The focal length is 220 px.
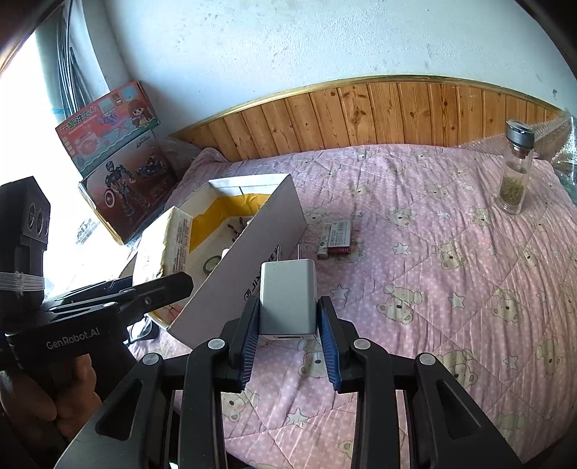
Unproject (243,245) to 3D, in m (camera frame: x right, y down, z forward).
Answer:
(-0.057, 0.001, 0.285)

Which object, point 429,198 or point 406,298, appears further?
point 429,198

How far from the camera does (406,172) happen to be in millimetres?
479

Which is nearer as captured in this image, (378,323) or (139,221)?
(378,323)

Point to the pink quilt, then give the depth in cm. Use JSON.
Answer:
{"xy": [451, 289], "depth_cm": 24.9}

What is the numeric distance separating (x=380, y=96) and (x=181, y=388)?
0.72 metres

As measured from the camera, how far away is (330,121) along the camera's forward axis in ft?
2.06

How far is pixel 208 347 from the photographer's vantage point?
0.07 m

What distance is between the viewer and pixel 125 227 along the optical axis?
28.87 inches

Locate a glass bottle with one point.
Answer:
[514,170]

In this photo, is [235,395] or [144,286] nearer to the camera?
[144,286]

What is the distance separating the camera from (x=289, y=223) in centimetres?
38.2

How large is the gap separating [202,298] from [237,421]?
170 millimetres

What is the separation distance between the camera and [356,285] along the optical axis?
12.34 inches

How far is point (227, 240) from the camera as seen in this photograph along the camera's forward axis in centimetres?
49.2

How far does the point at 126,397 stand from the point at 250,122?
858mm

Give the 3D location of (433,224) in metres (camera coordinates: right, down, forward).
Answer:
(0.265, -0.036, 0.341)

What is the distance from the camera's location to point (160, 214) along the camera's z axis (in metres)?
0.78

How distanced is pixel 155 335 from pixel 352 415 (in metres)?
0.37
